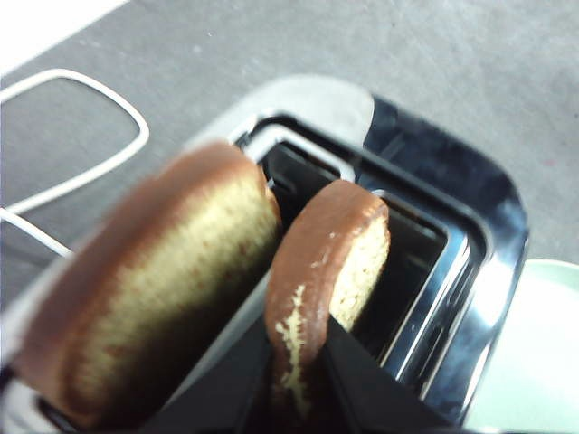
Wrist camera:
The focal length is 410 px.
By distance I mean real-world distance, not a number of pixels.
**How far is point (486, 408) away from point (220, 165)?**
Close to 28.8 centimetres.

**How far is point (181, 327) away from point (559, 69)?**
Close to 58.2 centimetres.

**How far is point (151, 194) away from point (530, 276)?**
Close to 35.8 centimetres.

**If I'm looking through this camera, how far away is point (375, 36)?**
It's roughly 54.2 centimetres from the lens.

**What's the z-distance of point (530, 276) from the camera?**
Its depth is about 36.9 centimetres.

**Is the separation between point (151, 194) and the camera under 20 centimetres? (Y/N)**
Y

